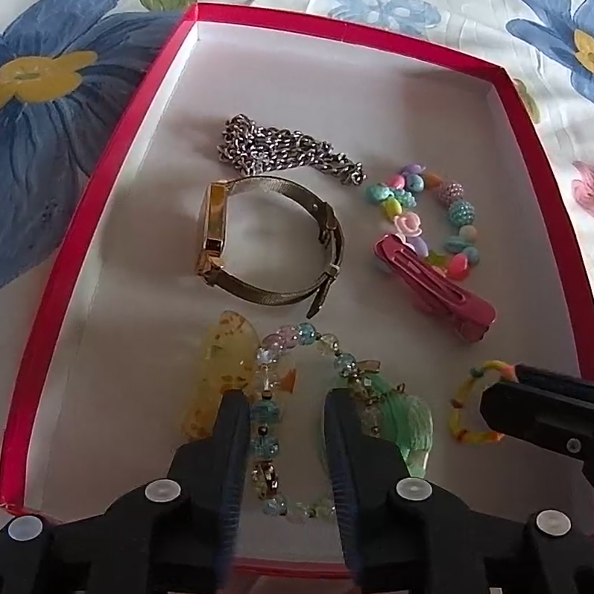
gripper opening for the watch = 2.3 inches.
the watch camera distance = 6.5 inches.
